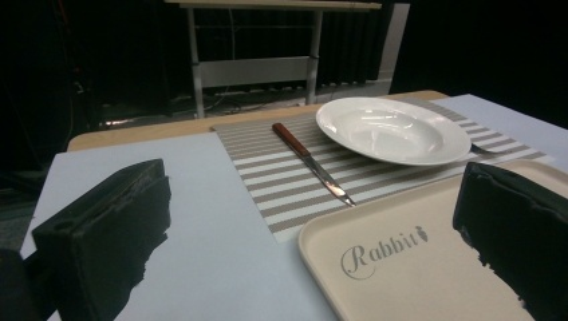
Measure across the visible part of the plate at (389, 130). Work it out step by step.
Actual span ≈ 20.6 cm
Edges: (316, 116), (470, 146)
Span in the image = sqrt((470 - 316)^2 + (146 - 116)^2) = 157 px
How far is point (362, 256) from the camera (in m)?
0.254
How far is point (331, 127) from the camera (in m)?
0.417
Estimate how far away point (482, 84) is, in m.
1.090
